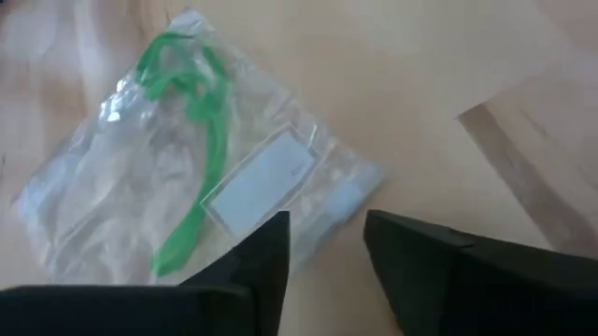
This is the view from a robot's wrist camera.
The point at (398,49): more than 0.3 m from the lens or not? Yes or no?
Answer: No
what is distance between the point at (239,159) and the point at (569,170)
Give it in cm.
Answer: Roughly 11.9 cm.
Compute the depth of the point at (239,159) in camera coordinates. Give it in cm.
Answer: I'd estimate 13.8 cm.
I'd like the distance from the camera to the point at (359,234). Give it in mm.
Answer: 110 mm, roughly.
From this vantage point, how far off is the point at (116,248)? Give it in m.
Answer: That's 0.155 m.
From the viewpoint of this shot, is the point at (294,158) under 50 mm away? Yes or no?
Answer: No
